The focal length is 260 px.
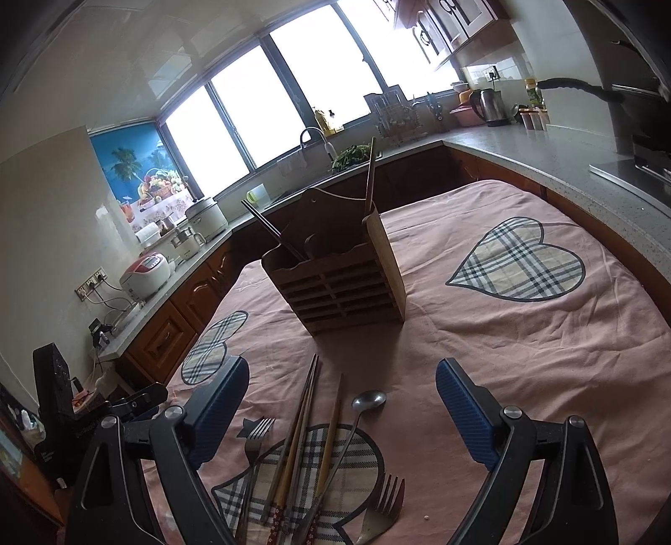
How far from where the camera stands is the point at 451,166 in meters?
1.17

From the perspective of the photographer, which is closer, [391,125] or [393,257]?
[393,257]

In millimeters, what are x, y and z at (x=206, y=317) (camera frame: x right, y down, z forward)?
(-731, 165, 1270)

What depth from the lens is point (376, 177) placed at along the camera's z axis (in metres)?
1.32

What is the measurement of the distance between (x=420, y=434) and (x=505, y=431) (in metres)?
0.15

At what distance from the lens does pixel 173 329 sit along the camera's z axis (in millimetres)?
1047

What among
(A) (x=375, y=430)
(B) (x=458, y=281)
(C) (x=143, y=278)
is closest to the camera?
(A) (x=375, y=430)

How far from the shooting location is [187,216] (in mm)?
1633

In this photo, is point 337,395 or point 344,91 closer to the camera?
point 337,395

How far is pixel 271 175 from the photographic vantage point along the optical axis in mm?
1914

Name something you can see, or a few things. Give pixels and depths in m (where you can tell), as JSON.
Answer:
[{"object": "slatted wooden utensil holder", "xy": [336, 281], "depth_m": 0.309}, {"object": "dark fork", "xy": [254, 445], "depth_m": 0.248}, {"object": "grey counter", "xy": [545, 151]}, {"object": "metal spoon", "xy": [367, 403], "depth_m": 0.241}, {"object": "kettle", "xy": [489, 105], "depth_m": 0.966}, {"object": "sink tap", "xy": [330, 149], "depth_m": 1.633}]

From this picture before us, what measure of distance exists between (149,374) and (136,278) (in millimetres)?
562

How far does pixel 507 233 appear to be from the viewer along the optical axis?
1.140ft

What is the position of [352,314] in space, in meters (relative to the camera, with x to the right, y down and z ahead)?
(0.015, 0.035, 0.337)

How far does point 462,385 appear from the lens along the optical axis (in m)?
0.09

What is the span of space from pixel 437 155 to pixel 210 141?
2.05 meters

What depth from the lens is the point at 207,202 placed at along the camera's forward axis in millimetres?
1664

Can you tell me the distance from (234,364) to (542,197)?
0.63 meters
